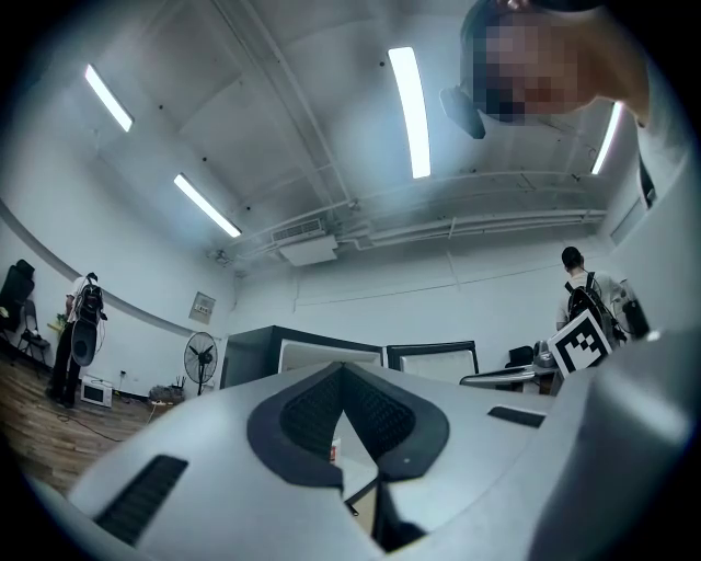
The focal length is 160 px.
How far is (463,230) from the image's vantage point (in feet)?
6.78

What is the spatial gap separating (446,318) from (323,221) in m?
2.27

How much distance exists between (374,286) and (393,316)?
0.58 meters

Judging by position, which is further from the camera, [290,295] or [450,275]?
[290,295]

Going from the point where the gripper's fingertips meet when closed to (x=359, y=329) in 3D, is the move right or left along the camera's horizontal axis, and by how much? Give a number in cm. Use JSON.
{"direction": "right", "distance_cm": 14.0}

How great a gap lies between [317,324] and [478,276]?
8.792ft

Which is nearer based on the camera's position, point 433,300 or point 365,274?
point 433,300

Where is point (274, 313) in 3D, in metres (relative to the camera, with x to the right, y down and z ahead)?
(-1.471, 0.671, 3.016)

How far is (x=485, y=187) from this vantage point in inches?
87.52

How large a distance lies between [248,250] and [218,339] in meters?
2.13

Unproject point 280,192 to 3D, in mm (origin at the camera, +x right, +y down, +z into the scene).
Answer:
(-1099, -1393, 2341)

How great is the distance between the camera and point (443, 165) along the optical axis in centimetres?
212.9

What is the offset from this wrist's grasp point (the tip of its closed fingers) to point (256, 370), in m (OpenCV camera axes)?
(-0.189, 0.125, 0.163)

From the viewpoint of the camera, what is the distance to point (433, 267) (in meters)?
2.47

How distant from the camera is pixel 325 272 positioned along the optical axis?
310.3 cm

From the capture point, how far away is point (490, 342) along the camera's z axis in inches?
68.75

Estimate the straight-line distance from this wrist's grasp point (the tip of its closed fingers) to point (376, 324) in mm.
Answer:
2378

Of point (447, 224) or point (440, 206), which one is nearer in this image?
point (447, 224)

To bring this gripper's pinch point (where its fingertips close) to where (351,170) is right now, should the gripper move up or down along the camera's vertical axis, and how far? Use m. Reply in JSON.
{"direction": "up", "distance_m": 1.658}

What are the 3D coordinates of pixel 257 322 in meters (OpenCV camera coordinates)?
(-1.871, 0.879, 3.051)

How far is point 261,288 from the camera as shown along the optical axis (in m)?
3.44

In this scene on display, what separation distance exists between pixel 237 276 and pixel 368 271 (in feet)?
10.89

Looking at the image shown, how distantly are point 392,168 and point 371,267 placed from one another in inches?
64.09

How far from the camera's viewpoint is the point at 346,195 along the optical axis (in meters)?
2.37

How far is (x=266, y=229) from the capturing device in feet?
7.84

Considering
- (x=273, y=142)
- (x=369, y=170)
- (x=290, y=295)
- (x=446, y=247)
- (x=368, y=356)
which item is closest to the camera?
(x=368, y=356)

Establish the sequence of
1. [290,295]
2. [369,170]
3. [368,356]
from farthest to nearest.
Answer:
1. [290,295]
2. [369,170]
3. [368,356]
